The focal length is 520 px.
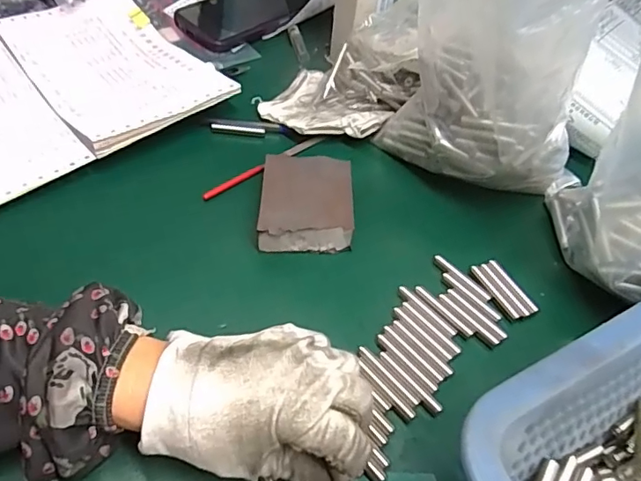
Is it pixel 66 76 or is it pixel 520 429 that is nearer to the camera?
pixel 520 429

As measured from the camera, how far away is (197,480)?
0.277 m

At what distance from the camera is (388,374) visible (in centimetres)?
32.0

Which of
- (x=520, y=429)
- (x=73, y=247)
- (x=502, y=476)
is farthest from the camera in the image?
(x=73, y=247)

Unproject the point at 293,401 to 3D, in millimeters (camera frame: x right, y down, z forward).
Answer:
(-13, 75, 241)

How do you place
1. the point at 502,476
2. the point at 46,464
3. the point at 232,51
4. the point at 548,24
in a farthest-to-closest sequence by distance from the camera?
the point at 232,51, the point at 548,24, the point at 46,464, the point at 502,476

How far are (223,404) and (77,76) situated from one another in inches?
15.47

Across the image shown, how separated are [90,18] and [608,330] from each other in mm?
563

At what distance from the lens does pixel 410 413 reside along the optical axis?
0.305 meters

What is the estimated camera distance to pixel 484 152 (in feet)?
1.281

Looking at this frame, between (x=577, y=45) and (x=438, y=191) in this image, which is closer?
(x=577, y=45)

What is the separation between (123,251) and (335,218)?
21.7 cm

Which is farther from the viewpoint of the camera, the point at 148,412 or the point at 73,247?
the point at 73,247

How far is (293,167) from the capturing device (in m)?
0.403

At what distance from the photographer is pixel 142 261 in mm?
480

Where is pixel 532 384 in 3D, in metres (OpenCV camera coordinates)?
(0.091, 0.062, 0.228)

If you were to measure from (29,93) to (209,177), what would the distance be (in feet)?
0.633

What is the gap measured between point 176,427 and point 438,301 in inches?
7.75

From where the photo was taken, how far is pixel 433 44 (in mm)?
399

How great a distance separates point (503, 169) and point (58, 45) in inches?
17.66

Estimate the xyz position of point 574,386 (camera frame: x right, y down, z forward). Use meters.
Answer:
(0.112, 0.064, 0.233)

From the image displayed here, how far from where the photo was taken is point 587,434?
0.281 metres

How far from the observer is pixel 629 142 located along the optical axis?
0.361 m
